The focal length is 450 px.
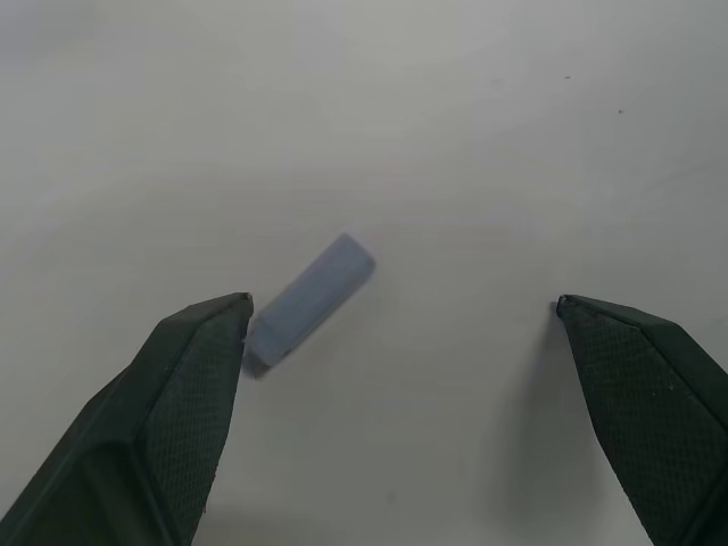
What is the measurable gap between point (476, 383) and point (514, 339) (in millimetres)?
13

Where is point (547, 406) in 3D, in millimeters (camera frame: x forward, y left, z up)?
(95, -39, -28)

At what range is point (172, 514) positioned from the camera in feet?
0.205

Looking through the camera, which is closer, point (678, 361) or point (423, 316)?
point (678, 361)

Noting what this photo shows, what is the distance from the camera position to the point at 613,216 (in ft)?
0.346

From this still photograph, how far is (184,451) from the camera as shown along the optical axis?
0.217ft

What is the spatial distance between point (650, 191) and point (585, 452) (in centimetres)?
6.3

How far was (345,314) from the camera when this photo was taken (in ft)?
0.331

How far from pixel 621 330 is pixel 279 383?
68 mm

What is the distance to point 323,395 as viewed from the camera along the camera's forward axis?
0.097 metres

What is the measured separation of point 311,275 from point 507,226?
0.047 m

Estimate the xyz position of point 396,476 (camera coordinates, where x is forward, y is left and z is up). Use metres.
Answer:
(0.092, -0.006, -0.041)

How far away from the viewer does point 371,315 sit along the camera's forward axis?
0.330 ft

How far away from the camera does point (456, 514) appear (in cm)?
9.0

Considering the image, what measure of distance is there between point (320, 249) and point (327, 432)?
40 mm

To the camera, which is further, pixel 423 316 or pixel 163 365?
pixel 423 316

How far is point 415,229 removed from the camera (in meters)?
0.105

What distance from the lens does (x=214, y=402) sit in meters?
0.078

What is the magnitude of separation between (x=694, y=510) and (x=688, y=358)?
0.021 meters

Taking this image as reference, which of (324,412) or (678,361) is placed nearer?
(678,361)

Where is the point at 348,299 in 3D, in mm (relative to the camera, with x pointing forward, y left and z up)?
(102, 4, -6)
